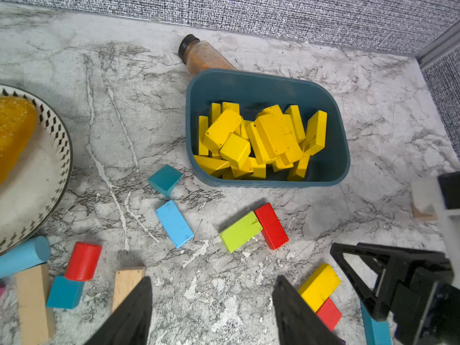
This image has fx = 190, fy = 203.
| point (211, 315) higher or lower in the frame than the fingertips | lower |
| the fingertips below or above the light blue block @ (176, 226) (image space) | below |
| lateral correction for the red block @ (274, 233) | right |
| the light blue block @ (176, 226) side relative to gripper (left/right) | left |
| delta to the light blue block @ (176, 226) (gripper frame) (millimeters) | left: 45, then down: 85, then forward: 138 |
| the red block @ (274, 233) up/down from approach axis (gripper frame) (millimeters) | down: 107 |
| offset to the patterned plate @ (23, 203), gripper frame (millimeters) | left: 228, then down: 46, then forward: 134 |
